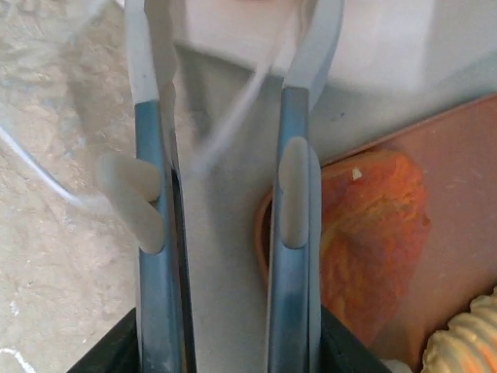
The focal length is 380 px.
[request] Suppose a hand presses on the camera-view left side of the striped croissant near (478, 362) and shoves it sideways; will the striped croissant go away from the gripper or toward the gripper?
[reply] away from the gripper
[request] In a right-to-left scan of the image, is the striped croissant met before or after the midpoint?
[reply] before
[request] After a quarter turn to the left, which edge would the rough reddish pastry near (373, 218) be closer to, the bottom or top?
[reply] top
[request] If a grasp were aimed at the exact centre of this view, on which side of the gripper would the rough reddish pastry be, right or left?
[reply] right
